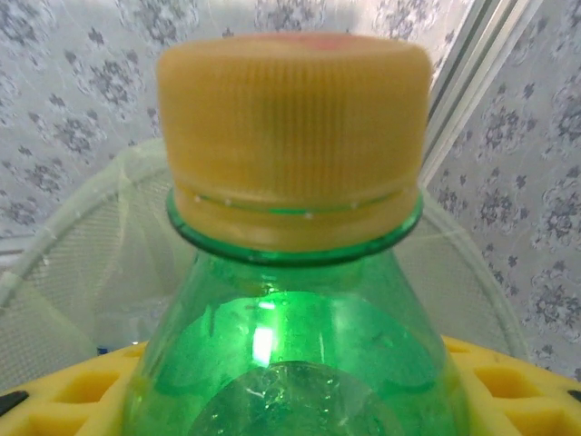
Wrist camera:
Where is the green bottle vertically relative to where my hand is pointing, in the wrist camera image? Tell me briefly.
Estimate: 2.7 centimetres up.
